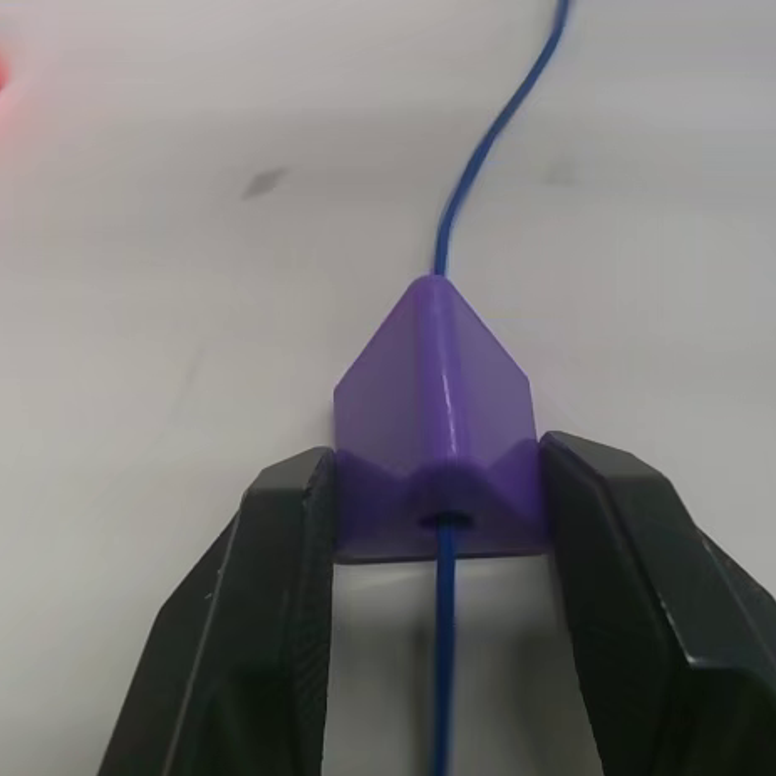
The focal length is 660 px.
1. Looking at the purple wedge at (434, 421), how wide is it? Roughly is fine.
30 mm
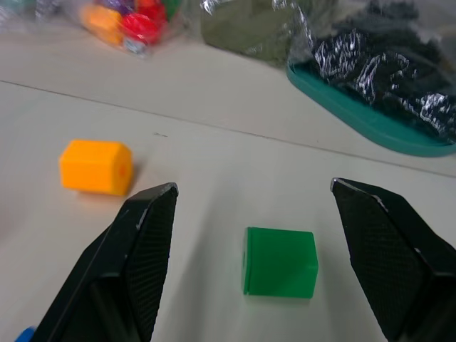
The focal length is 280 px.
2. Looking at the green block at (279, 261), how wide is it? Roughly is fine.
33 mm
